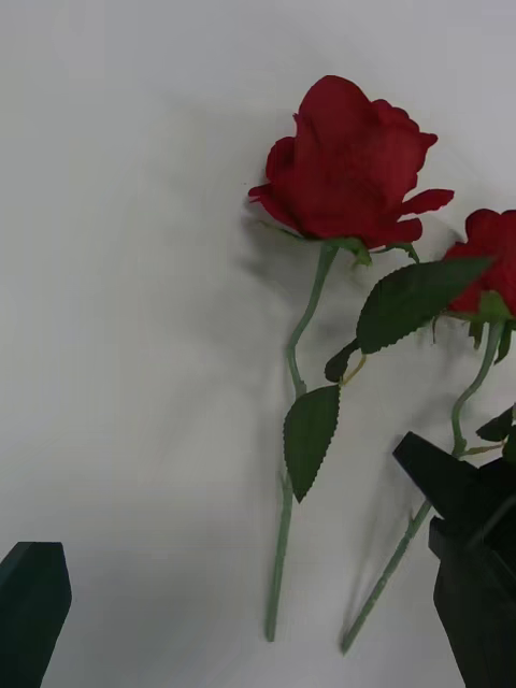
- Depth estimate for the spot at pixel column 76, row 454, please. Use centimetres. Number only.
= 20.6
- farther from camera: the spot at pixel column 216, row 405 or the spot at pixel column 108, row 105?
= spot at pixel column 216, row 405
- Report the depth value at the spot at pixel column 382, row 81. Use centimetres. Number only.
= 24.5
